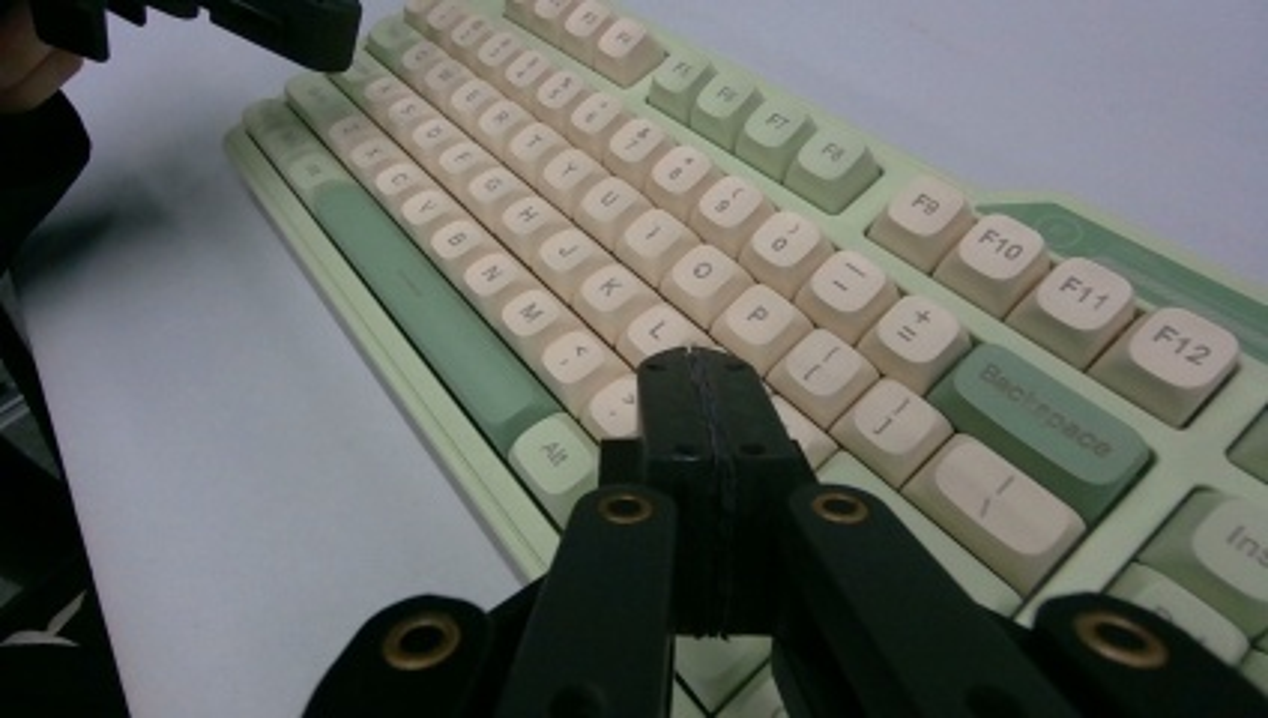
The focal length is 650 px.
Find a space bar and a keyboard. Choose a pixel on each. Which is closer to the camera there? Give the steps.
Space bar: at (494, 387), depth ≈ 15.8 cm
Keyboard: at (560, 201), depth ≈ 18.9 cm
Compare the depths: 15.8 < 18.9
Answer: space bar
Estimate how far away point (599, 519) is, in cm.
6.5
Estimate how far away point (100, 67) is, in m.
0.348
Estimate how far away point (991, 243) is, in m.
0.142
